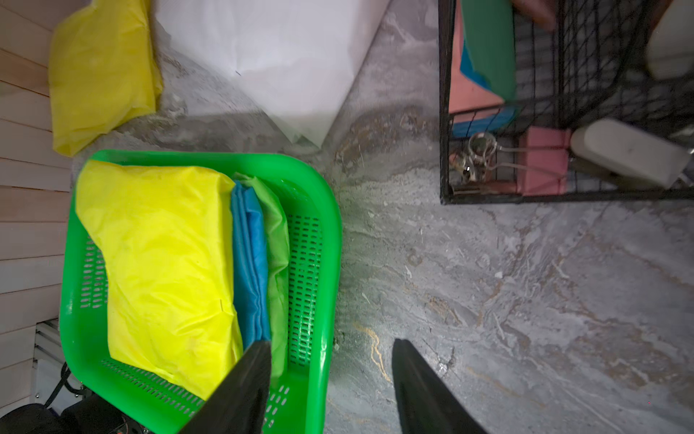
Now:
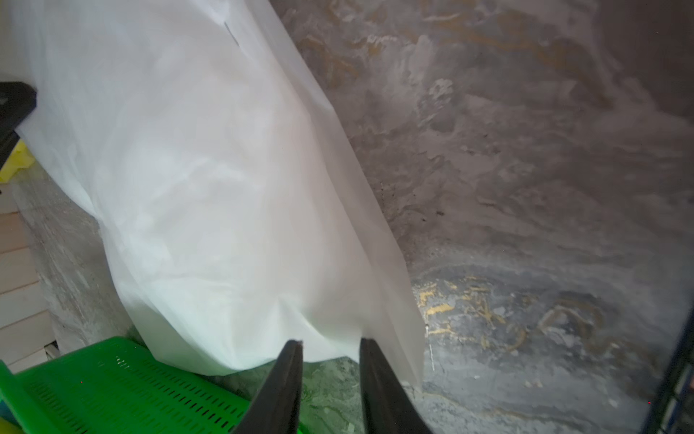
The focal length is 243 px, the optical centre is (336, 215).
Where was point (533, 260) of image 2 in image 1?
[396, 97]
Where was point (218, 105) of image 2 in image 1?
[270, 47]
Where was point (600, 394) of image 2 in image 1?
[429, 144]
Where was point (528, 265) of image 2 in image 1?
[395, 99]
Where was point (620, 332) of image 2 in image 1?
[428, 114]
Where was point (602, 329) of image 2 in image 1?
[423, 116]
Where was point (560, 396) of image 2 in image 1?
[416, 153]
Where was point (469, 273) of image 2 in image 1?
[375, 110]
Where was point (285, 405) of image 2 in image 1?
on the gripper
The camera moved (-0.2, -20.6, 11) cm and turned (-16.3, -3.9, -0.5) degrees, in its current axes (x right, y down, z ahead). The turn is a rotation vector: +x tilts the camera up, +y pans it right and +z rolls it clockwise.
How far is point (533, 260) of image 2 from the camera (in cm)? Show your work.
Same point in image 1: (396, 97)
Lens distortion: small, but non-square pixels can throw off triangulation
Depth by eye: about 10.5 cm
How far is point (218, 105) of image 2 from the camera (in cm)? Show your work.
Same point in image 1: (270, 47)
Lens distortion: small, but non-square pixels can throw off triangulation
Depth by eye: about 11.3 cm
